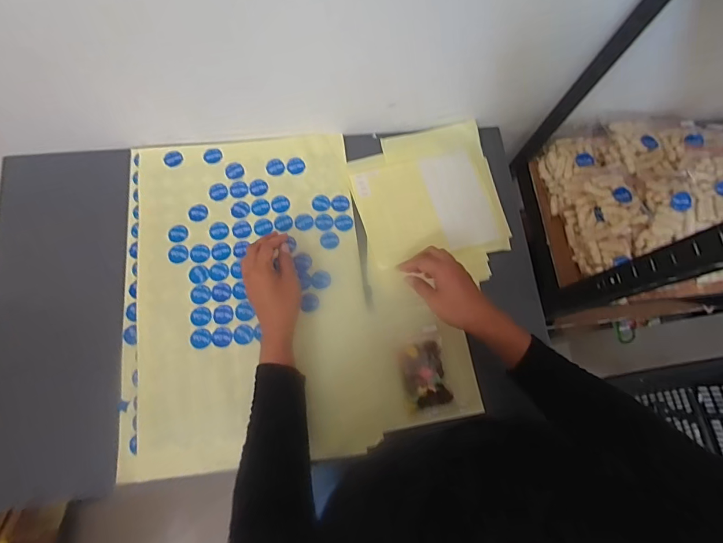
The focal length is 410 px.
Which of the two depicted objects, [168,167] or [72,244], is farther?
[72,244]

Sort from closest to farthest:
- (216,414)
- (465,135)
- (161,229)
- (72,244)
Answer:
(216,414) → (161,229) → (465,135) → (72,244)

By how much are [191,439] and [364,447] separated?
0.23 metres

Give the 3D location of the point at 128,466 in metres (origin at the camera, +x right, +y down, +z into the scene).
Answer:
(-0.297, 0.248, 0.519)

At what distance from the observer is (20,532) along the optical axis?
966mm

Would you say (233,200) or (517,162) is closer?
(233,200)

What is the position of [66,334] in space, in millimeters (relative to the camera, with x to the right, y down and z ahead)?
(-733, 156, 1016)

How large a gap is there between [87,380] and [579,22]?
50.94 inches

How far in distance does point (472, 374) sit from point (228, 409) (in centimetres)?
34.0

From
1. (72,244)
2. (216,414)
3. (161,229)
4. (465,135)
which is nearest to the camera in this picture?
(216,414)

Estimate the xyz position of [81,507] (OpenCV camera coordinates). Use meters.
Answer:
(-0.750, 0.630, 1.093)

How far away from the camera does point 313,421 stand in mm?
550

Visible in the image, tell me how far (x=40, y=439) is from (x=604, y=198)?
4.272 ft

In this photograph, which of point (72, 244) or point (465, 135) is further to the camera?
point (72, 244)

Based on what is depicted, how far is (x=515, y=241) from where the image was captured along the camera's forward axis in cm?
63.8

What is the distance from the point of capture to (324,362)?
1.896ft

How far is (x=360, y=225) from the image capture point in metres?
0.63

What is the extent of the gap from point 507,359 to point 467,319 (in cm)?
6.7

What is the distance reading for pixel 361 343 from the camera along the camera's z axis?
1.932ft

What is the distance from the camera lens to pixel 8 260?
89.5cm

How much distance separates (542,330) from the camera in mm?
604

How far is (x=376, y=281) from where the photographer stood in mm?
606

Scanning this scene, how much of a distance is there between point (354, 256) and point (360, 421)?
23.5 cm
